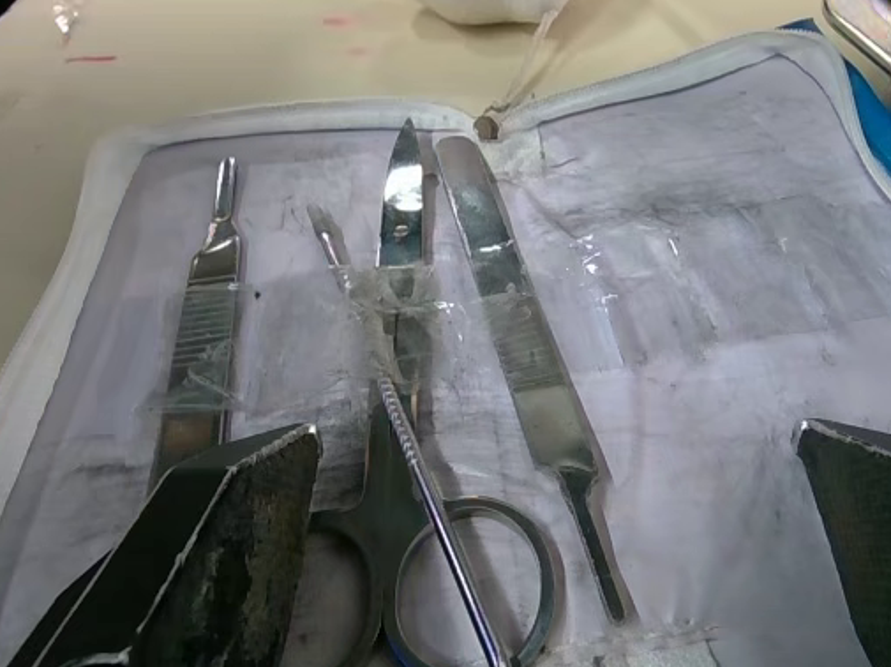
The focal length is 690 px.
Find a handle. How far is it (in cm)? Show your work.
Location: (576, 480)
Edges: (572, 467), (626, 616)
Size in the image = √((626 − 572)² + (616 − 467)²) = 158 px
True size ≈ 2.3 cm
Distance from the camera = focal length × true size ÷ size in the image = 690 × 2.3 ÷ 158 = 10.0 cm
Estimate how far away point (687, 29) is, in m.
0.213
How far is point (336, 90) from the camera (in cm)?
20.0
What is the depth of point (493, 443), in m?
0.106
